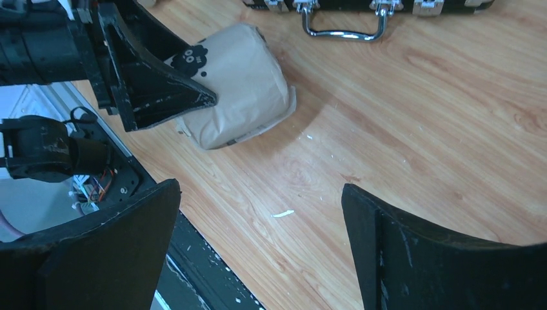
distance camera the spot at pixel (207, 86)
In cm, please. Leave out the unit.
26.9
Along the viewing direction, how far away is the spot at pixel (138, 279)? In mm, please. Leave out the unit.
103
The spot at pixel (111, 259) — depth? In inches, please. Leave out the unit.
3.4
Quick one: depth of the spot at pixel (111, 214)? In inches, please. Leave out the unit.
3.7
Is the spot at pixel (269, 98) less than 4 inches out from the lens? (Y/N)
N.
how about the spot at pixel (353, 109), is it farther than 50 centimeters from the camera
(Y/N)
N.
